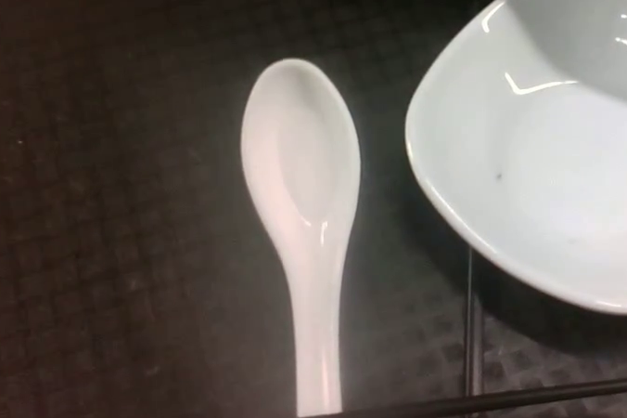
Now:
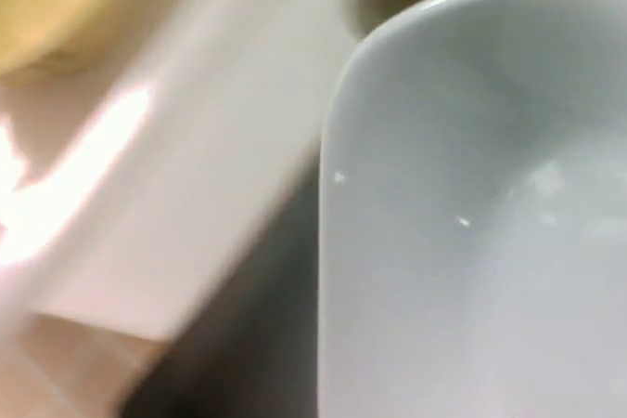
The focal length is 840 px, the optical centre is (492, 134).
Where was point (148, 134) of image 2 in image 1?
out of view
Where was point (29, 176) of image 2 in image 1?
out of view
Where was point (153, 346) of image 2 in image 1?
out of view
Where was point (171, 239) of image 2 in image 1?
out of view
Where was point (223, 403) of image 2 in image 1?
out of view
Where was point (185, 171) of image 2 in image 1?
out of view
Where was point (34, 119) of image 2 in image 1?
out of view
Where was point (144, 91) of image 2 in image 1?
out of view
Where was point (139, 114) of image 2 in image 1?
out of view
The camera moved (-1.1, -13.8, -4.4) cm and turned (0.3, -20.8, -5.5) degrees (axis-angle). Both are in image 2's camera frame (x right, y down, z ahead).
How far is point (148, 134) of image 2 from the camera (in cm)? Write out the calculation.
In image 1: out of view, so can't triangulate
Depth ≈ 34.5 cm
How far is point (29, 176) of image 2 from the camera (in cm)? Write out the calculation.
In image 1: out of view, so can't triangulate
Depth ≈ 51.4 cm
